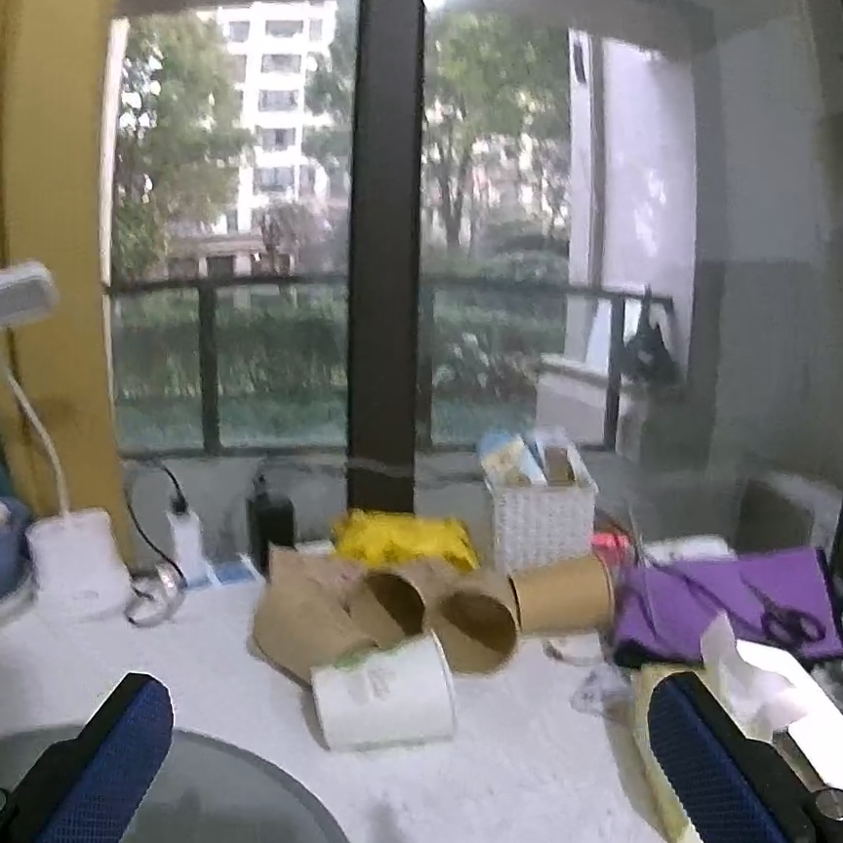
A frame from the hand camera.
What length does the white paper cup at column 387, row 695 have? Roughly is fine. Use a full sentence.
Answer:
The real-world length of the white paper cup at column 387, row 695 comes to approximately 3 inches.
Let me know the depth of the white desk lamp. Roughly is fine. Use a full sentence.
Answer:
The estimated depth of the white desk lamp from the camera is 21 inches.
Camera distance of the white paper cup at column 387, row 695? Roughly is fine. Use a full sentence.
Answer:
The distance from the camera to the white paper cup at column 387, row 695 comes out to 14 inches.
